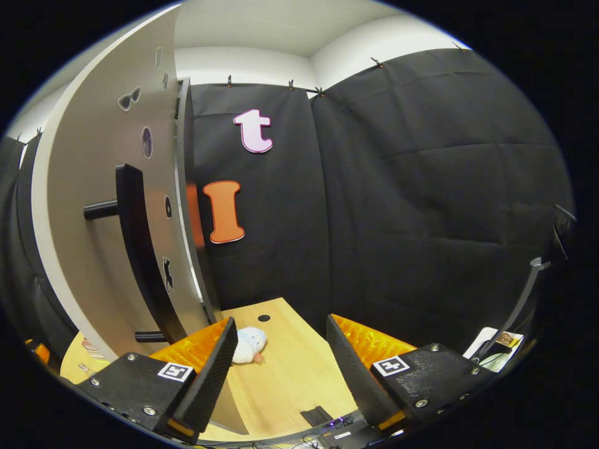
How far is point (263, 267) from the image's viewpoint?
1.008 m

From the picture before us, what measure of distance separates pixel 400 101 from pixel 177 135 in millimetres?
855

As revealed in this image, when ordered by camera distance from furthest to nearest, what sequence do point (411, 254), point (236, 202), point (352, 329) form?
point (236, 202), point (411, 254), point (352, 329)

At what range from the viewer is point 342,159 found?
99.5 cm

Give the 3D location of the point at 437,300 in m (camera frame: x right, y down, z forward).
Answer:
(0.559, 0.329, 0.600)

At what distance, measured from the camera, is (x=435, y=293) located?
0.608 meters

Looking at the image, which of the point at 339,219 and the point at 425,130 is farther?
the point at 339,219

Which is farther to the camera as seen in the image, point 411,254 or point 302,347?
point 411,254

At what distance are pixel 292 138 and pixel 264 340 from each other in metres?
1.098

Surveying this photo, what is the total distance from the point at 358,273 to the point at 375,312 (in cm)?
25.5

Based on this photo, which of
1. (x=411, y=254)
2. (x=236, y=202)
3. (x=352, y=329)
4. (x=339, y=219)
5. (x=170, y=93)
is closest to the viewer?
(x=352, y=329)

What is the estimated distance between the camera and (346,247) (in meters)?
1.039

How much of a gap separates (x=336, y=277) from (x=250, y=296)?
50.1cm

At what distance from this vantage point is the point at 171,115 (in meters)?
0.307

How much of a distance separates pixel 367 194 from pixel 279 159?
48.7 centimetres

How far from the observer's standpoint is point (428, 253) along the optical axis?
2.127 feet

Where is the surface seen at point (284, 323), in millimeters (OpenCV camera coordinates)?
(-52, 482, 761)

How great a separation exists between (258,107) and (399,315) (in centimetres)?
139.9

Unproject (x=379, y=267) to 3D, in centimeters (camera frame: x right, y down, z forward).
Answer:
(37.6, 22.5, 86.2)

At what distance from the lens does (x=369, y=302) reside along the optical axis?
0.904 metres

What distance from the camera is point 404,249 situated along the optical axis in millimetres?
746

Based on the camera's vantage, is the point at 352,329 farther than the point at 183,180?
No

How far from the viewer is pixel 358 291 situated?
3.190 feet
